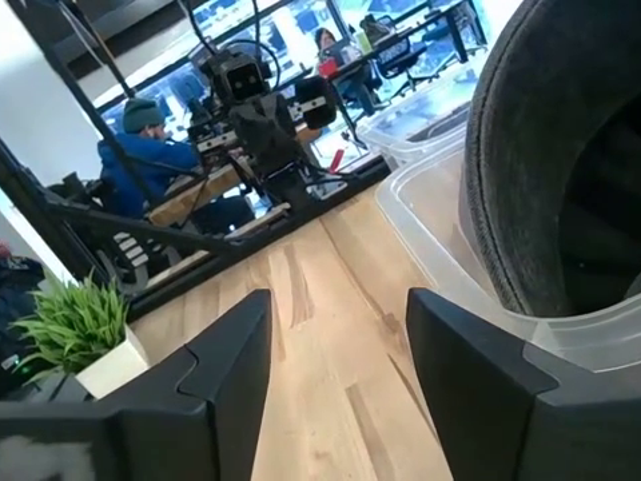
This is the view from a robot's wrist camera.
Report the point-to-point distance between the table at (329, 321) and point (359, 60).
Approximately 368.9 cm.

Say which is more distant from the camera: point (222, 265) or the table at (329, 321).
Point (222, 265) is further away.

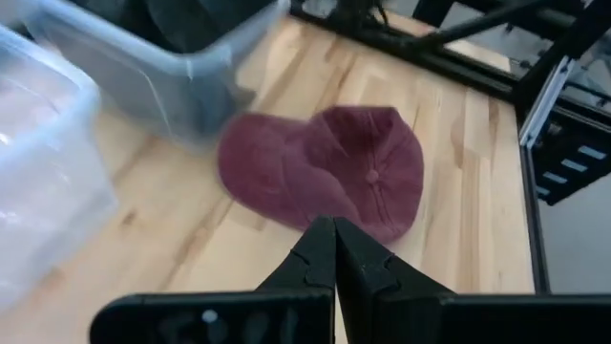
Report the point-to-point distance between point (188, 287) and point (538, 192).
Approximately 90.7 cm.

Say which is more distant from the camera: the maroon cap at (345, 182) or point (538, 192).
Point (538, 192) is further away.

